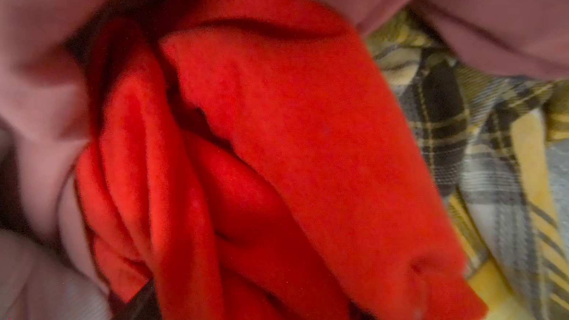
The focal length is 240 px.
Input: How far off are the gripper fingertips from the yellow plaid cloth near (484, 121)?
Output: roughly 0.109 metres
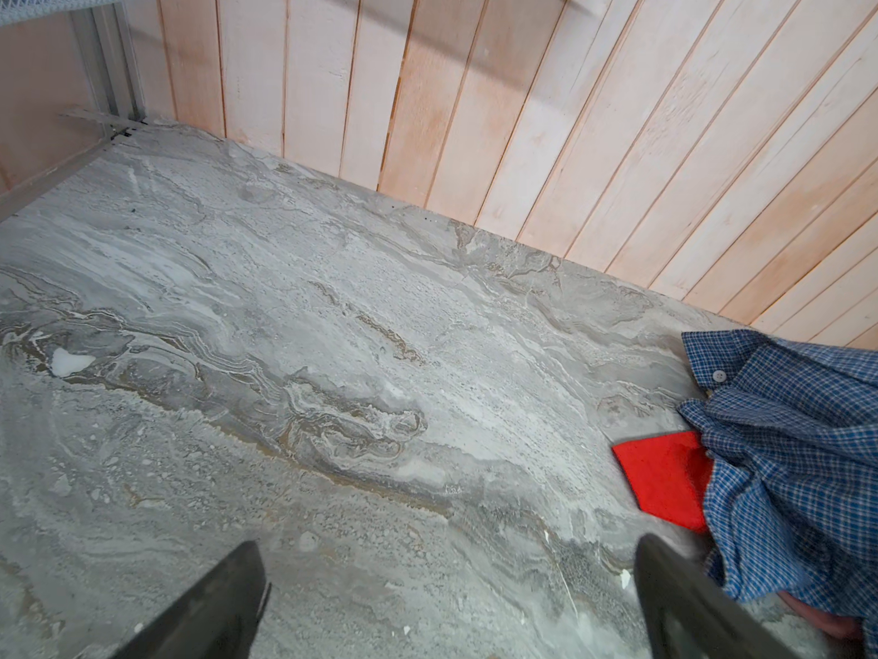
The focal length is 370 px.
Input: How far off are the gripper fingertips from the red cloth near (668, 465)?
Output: roughly 0.310 metres
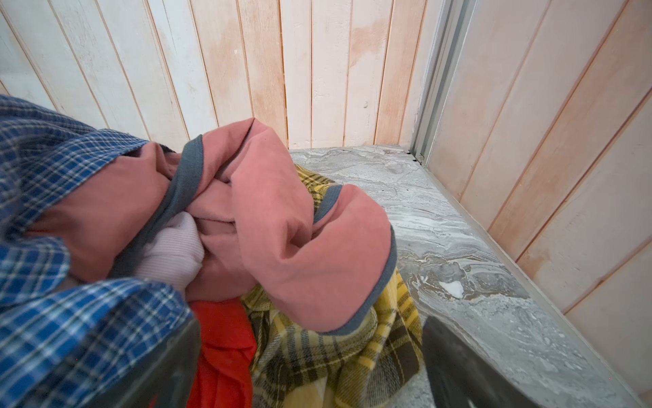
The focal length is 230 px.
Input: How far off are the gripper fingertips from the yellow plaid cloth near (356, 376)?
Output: roughly 0.070 metres
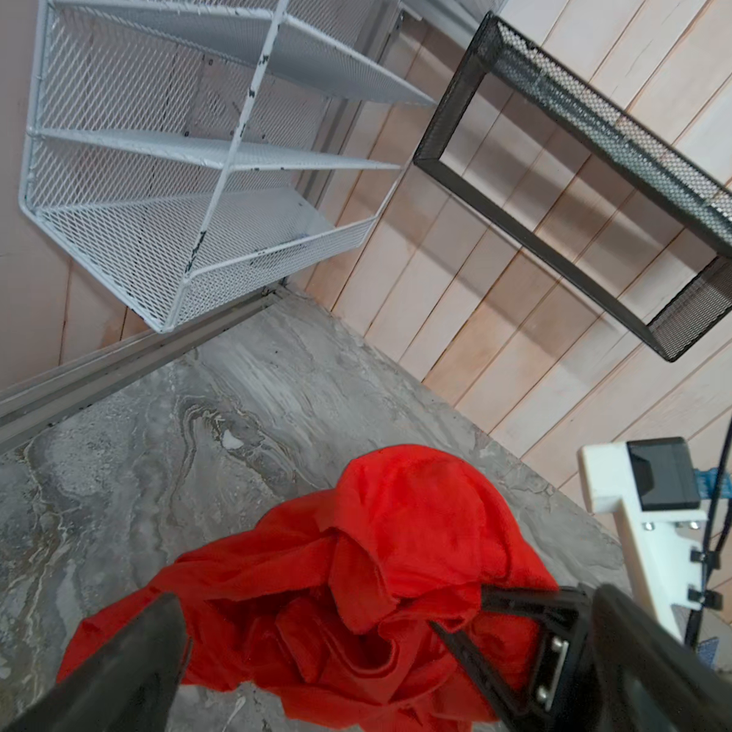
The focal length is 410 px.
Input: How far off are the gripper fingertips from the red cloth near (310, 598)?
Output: roughly 0.120 metres
